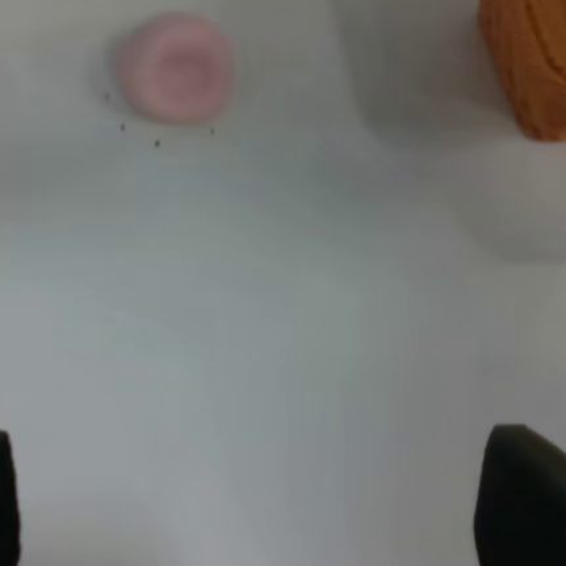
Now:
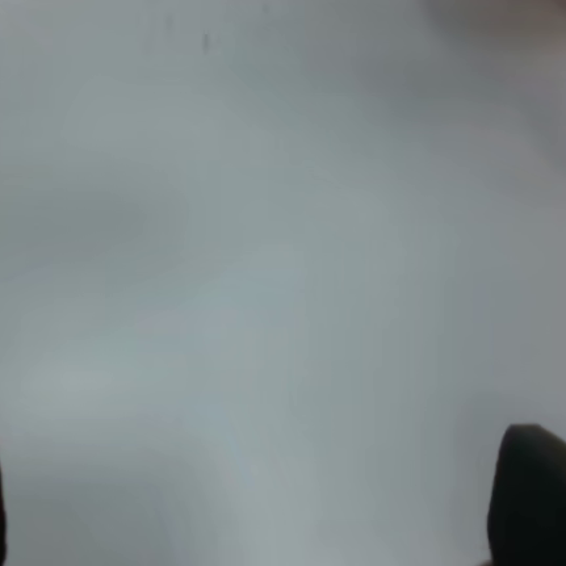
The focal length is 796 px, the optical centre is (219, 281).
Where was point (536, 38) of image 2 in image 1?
[460, 135]
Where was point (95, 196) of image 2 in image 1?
[66, 301]
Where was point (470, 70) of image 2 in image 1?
[403, 167]
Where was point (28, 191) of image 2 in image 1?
[4, 299]
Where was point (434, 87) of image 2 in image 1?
[370, 185]
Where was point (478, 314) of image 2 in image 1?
[418, 397]
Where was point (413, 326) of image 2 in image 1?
[360, 411]
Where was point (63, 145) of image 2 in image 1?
[35, 254]
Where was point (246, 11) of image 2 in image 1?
[198, 119]
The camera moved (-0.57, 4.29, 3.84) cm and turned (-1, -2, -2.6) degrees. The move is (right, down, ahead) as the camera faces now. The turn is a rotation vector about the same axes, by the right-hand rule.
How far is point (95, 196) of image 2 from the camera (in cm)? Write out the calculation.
Same point in image 1: (66, 301)
Lens distortion: small
Corrected for the turn = (66, 301) rotated by (1, 2, 2.6) degrees = (94, 281)
Shift in y = 281 − 196 = 85 px
Pixels from centre = 281 − 281 = 0 px
Depth = (focal length × move down − pixels from centre × move ahead) / shift = (796 × 4.29 − 0 × 3.84) / 85 = (3414.84 − 0) / 85 = 3414.84 / 85 = 40.2 cm
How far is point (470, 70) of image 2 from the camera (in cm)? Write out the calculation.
Same point in image 1: (403, 167)
Lens distortion: small
Corrected for the turn = (403, 167) rotated by (1, 2, 2.6) degrees = (438, 161)
Shift in y = 161 − 70 = 91 px
Pixels from centre = 161 − 281 = -120 px
Depth = (focal length × move down − pixels from centre × move ahead) / shift = (796 × 4.29 − (-120) × 3.84) / 91 = (3414.84 − (-460.8)) / 91 = 3875.64 / 91 = 42.6 cm
